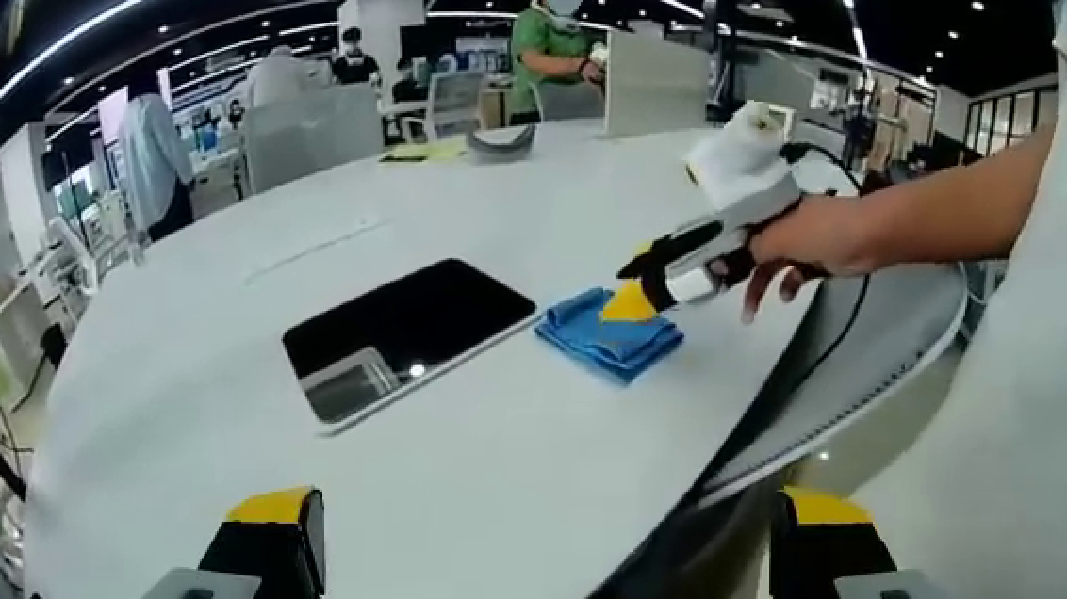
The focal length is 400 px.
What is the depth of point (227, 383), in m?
0.311
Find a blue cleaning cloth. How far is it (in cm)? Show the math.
Location: (619, 349)
Edge pixels: (555, 307), (658, 358)
Apparent span = √((658 − 555)² + (358 − 307)²) = 115 px
Physical span ≈ 10.4 cm
Depth = focal length × physical span / apparent span = 400 × 10.4 / 115 = 36.2 cm
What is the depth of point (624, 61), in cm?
106.3
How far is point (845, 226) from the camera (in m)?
0.199
